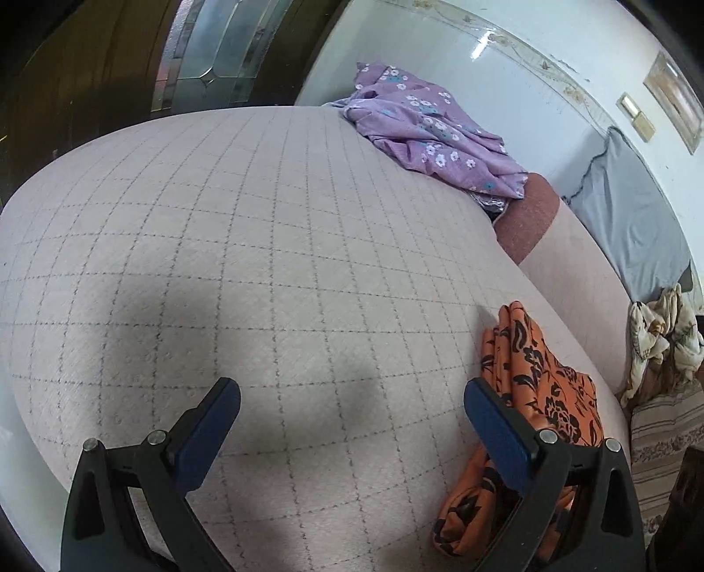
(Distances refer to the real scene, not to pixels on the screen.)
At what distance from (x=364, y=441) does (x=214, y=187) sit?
23.9cm

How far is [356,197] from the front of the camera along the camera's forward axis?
314 mm

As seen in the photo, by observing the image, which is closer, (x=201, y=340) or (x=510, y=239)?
(x=201, y=340)

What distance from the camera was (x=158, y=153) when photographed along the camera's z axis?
20.3cm

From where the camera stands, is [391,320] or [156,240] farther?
[391,320]

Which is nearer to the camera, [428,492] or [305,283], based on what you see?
[428,492]

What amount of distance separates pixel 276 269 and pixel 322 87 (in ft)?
3.210

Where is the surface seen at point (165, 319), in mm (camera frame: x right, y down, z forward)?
(-105, 11, 126)

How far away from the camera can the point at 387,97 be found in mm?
500

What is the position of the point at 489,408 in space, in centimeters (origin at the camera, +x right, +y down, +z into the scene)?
(4.9, 3.8, 8.1)

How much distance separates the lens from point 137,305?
4.75 inches

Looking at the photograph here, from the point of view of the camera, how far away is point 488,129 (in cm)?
65.6

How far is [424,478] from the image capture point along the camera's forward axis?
14.2cm

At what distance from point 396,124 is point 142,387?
22.25 inches

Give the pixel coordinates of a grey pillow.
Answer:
(629, 211)

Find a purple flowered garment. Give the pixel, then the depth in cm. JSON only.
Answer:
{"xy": [431, 141], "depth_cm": 48.1}

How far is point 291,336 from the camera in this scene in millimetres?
162

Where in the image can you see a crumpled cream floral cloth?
[660,334]

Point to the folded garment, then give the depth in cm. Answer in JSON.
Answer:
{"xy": [541, 378], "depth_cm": 20.4}

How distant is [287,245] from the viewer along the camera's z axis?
0.686 ft

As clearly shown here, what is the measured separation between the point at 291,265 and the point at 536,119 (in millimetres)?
902

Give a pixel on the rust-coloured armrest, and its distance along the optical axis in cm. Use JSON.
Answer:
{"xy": [528, 211], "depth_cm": 52.1}
